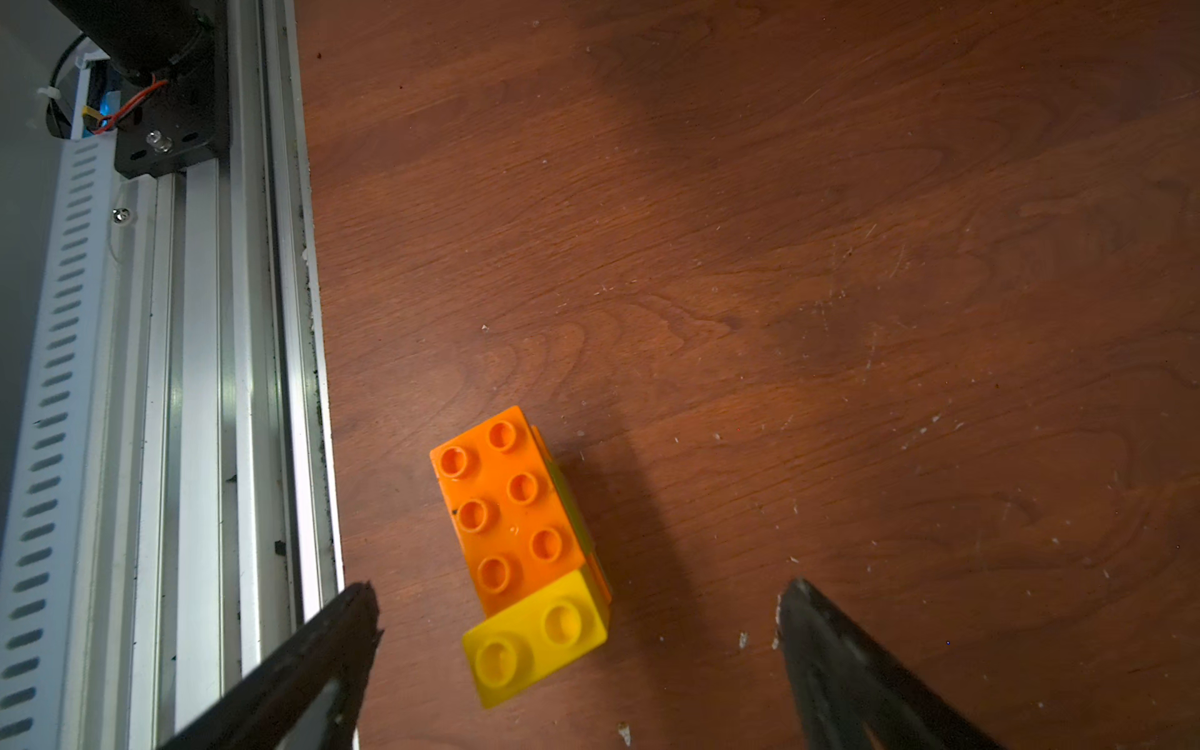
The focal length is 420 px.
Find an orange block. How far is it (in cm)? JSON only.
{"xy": [522, 540], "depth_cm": 12.1}
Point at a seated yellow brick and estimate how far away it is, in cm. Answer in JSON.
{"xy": [535, 636], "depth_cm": 10.7}
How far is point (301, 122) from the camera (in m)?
0.269
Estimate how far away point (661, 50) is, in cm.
24.9
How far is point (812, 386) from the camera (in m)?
0.185
